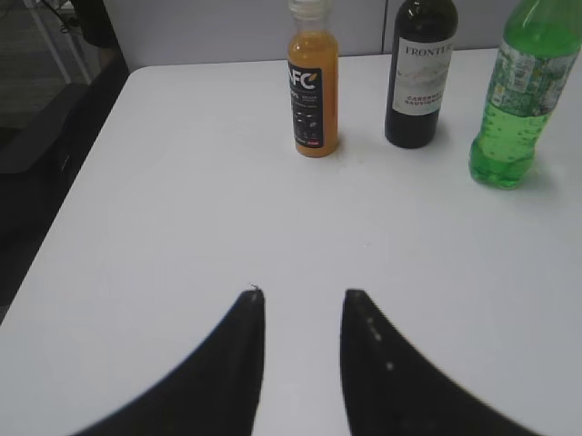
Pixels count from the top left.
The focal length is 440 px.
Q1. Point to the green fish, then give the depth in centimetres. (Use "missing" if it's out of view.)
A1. missing

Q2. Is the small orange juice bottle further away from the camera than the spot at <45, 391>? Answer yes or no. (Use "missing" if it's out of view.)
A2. yes

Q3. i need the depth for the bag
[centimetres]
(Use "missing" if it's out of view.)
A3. missing

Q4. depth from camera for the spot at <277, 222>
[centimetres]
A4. 46

